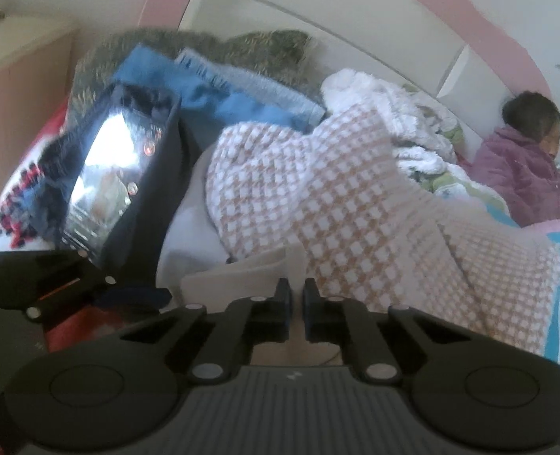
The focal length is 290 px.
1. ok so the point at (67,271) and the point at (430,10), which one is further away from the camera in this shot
point at (430,10)
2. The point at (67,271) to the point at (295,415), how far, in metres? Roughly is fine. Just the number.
0.18
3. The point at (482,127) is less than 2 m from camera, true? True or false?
true
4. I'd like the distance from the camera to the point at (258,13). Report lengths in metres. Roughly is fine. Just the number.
0.50
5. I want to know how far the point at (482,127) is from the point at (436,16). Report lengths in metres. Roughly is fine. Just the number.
0.41
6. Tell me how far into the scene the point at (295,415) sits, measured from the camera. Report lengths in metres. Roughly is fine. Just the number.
0.05
